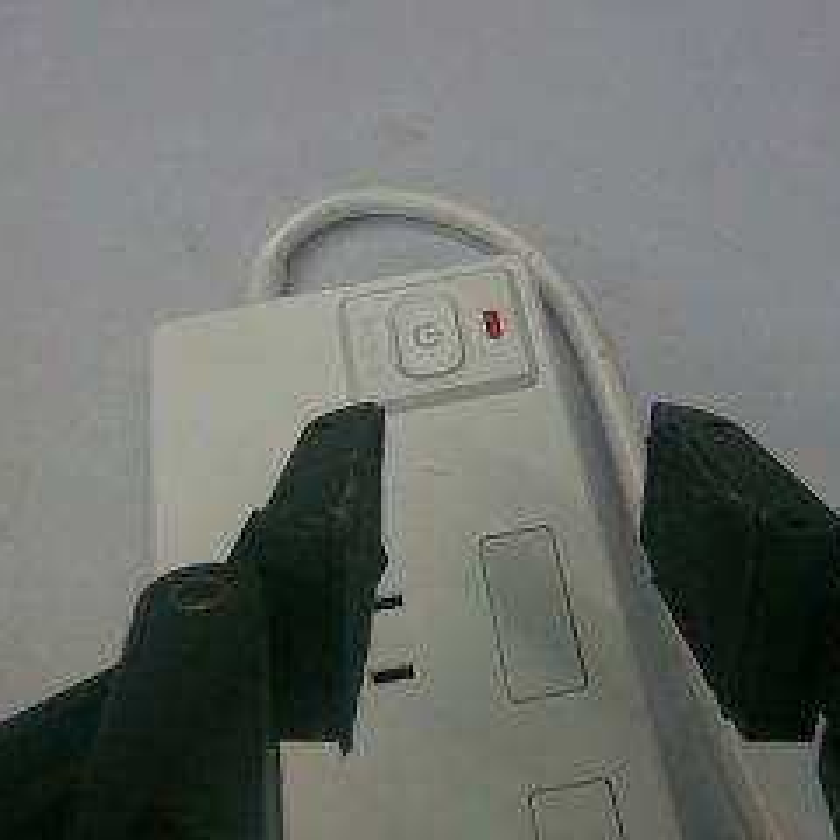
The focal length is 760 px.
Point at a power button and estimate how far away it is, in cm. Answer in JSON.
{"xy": [425, 316], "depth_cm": 16.0}
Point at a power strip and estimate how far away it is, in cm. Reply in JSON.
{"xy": [505, 743], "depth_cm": 12.8}
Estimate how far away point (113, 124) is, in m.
0.225
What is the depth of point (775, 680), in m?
0.077
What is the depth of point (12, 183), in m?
0.219
